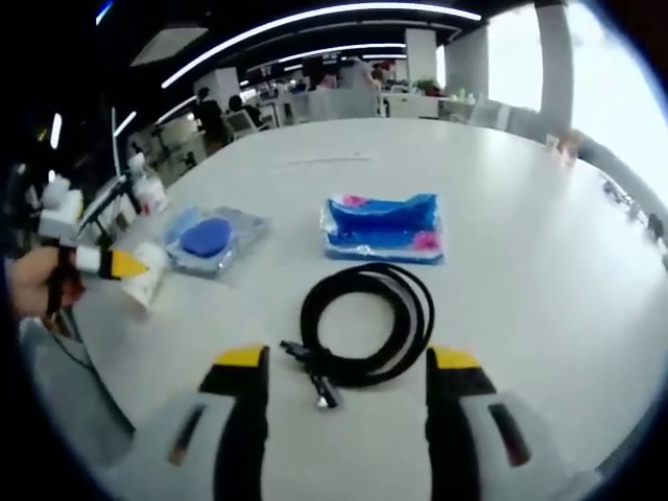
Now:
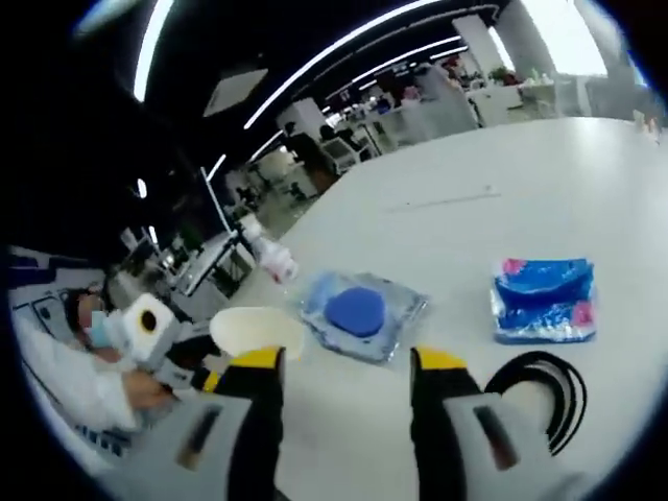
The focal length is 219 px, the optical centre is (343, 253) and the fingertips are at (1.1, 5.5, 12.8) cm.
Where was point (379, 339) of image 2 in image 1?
[218, 258]
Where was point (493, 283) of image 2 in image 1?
[326, 205]
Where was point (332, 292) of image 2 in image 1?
[191, 224]
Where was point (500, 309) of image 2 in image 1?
[332, 228]
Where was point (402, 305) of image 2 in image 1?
[246, 230]
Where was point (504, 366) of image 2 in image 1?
[329, 277]
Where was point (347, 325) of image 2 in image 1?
[194, 248]
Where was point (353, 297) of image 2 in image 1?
[206, 226]
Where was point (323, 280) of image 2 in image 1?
[186, 214]
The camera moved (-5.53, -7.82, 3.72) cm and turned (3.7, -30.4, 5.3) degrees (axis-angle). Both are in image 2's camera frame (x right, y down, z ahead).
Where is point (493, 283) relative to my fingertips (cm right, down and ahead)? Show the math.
In image 1: (326, 205)
Lens distortion: too large to triangulate
Depth by eye ≈ 19.5 cm
Right of the camera ≈ 16.1 cm
Down from the camera ≈ 3.2 cm
Offset = (right, down, depth) − fingertips = (16.1, 3.2, 19.5) − (1.1, 5.5, 12.8) = (15.0, -2.3, 6.7) cm
Between the fingers? no
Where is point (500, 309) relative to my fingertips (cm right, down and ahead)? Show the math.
In image 1: (332, 228)
Lens distortion: too large to triangulate
Depth by eye ≈ 18.1 cm
Right of the camera ≈ 16.4 cm
Down from the camera ≈ 5.9 cm
Offset = (right, down, depth) − fingertips = (16.4, 5.9, 18.1) − (1.1, 5.5, 12.8) = (15.3, 0.4, 5.3) cm
Between the fingers? no
